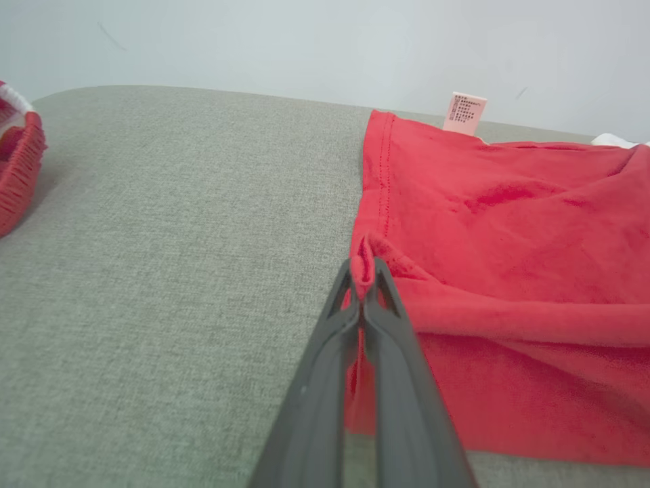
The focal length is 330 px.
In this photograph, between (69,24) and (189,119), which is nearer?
(189,119)

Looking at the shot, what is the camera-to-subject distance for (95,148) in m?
0.249

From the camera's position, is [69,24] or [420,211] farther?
[69,24]

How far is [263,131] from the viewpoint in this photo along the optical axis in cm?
27.4

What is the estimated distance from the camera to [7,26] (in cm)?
47.8

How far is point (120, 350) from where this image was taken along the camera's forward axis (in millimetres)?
136

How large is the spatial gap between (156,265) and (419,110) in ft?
1.531

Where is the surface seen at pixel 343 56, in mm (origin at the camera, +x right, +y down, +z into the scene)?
(28, -268, 473)

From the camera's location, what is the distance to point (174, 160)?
23.5 cm

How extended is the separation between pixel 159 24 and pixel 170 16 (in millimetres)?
20

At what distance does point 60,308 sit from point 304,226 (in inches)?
4.62

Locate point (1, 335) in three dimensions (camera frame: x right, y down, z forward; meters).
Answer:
(-0.134, 0.038, 0.140)

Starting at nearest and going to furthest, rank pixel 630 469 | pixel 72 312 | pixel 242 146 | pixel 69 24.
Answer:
pixel 630 469
pixel 72 312
pixel 242 146
pixel 69 24

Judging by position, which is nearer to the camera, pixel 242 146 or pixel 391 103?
pixel 242 146

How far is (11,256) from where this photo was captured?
170mm

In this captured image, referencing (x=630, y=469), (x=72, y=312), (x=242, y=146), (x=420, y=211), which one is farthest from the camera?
(x=242, y=146)

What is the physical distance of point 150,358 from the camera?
133mm

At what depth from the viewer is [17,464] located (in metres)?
0.109

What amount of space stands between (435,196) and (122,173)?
19.9 centimetres

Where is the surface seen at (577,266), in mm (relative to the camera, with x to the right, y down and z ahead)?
(136, 12, 160)

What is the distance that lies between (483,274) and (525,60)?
1.490 ft

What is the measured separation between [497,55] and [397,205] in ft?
1.339

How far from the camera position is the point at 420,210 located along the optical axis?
0.187 metres
